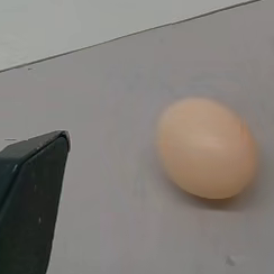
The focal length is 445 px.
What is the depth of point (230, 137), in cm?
18.0
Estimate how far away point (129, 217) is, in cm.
18.5
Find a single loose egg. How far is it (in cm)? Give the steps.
Pixel: (206, 146)
Edges: (156, 148), (256, 148)
Size in pixels = 256 − 156 = 100 px
Actual size ≈ 4.2 cm
Distance from the camera = focal length × actual size / size in pixels = 445 × 4.2 / 100 = 18.7 cm
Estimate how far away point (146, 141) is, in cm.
21.7
